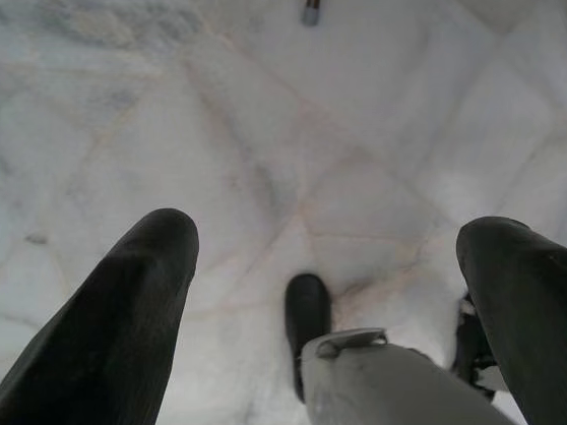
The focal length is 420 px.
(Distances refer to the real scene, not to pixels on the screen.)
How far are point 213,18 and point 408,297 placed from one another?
53.2 centimetres

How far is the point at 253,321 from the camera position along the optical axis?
2.078 ft

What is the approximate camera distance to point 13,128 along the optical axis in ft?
2.133

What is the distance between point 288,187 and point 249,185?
0.195ft

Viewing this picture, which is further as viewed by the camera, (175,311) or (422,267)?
(422,267)

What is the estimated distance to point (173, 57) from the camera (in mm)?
649

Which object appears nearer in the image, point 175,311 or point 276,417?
point 175,311

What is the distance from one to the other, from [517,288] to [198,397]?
2.097ft

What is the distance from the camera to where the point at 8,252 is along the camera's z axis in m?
0.644

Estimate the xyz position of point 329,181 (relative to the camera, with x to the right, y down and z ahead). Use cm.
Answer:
(7.2, -4.8, 63.9)

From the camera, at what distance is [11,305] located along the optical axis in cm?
64.2

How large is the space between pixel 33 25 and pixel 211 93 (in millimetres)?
298

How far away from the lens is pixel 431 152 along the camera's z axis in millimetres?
641

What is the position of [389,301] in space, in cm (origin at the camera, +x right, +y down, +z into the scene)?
(16.4, 13.8, 63.3)

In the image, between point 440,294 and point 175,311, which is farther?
point 440,294

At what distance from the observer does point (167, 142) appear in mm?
645

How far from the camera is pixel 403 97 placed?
25.35 inches

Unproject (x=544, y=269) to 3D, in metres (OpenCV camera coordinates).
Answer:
(0.047, 0.010, 0.072)

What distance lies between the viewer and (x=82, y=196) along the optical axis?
0.645 metres

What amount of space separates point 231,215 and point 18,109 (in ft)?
1.204

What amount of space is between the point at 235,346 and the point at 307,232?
8.08 inches
